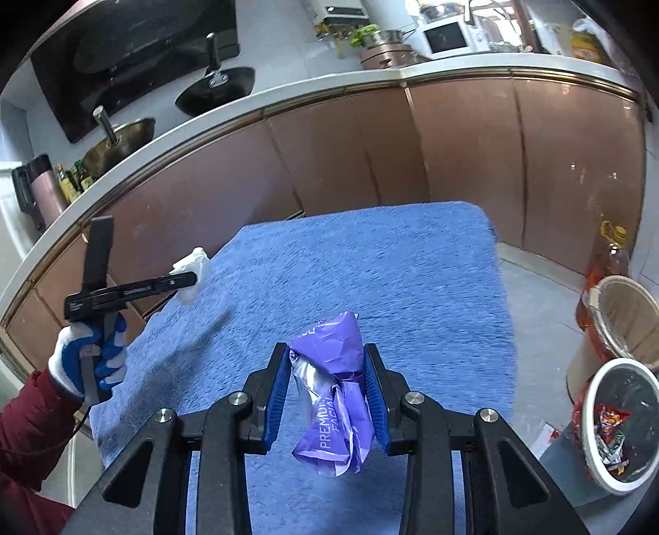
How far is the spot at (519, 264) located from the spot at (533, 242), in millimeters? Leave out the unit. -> 129
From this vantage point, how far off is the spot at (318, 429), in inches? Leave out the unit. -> 3.3
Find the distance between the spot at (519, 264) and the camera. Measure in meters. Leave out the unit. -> 0.793
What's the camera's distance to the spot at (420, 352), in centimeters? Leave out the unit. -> 21.5
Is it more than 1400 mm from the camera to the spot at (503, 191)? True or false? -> false
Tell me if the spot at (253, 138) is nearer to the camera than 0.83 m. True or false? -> true
